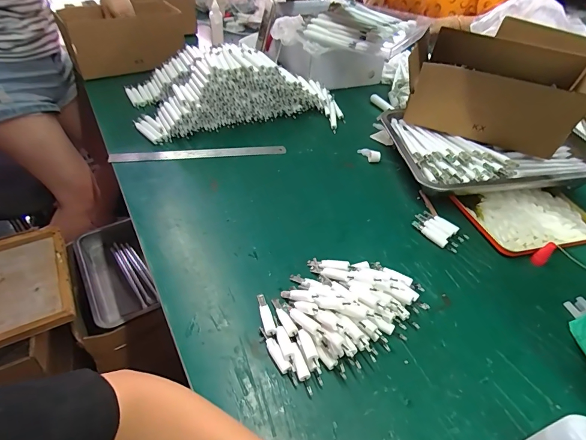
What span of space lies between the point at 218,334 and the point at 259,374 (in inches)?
2.73

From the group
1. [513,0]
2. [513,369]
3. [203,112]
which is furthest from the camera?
[513,0]

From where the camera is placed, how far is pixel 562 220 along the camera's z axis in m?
0.595

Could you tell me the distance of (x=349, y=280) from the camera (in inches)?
17.89

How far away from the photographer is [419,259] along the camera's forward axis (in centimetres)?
52.5

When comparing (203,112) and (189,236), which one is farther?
(203,112)

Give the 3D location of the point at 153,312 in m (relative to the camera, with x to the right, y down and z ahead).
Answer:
(-0.340, 0.226, 0.866)

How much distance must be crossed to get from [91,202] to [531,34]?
1.262m

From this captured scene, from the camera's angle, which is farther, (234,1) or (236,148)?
(234,1)

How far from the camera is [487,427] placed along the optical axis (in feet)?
1.187

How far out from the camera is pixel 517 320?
459 millimetres

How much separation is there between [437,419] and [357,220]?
0.299 meters

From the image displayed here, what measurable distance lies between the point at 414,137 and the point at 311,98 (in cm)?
26.1

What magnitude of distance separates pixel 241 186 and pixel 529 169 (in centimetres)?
50.6

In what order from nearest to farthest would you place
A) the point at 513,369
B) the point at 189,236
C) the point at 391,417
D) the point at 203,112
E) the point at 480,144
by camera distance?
the point at 391,417
the point at 513,369
the point at 189,236
the point at 480,144
the point at 203,112

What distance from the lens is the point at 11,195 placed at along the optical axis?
112.6cm

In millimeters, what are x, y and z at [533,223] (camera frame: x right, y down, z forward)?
(394, 6, 582)

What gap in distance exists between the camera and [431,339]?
1.417 ft

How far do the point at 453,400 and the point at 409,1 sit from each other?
1.507 m

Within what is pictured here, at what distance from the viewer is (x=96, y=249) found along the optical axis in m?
1.074

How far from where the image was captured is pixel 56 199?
1106 millimetres

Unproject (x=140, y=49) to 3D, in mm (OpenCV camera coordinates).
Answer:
(-436, -488, 1018)

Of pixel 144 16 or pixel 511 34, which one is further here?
pixel 144 16
